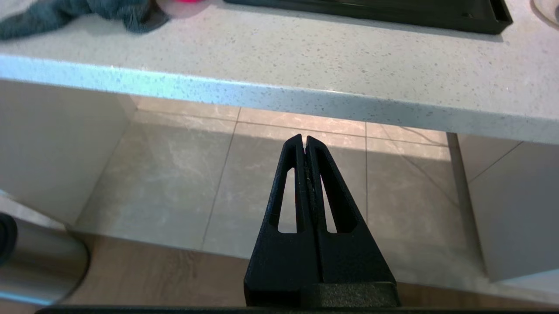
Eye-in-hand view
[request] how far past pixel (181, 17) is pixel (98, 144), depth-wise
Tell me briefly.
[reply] 90.5 cm more distance.
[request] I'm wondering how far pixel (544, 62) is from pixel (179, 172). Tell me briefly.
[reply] Around 125.5 cm.
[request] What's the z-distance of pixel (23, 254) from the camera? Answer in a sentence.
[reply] It's about 82.6 cm away.
